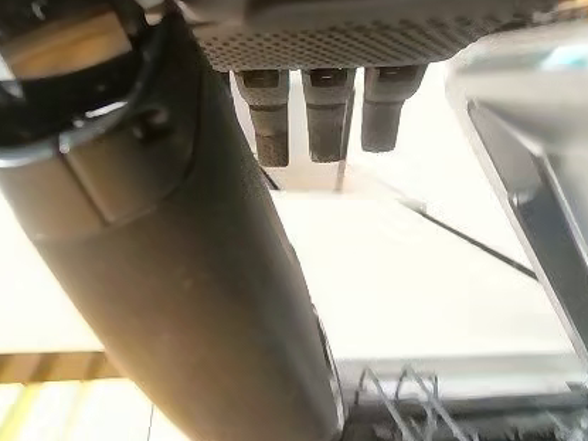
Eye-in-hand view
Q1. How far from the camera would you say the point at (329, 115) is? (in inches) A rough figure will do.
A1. 6

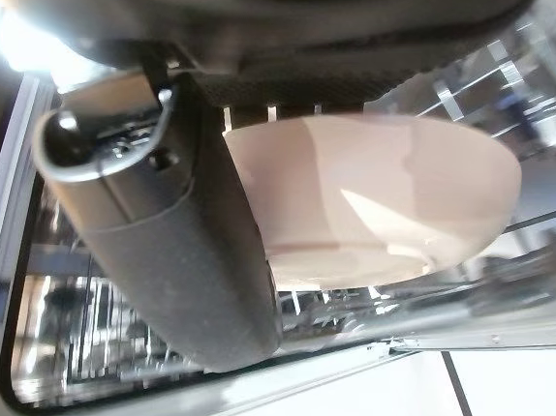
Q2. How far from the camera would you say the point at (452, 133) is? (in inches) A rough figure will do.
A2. 4

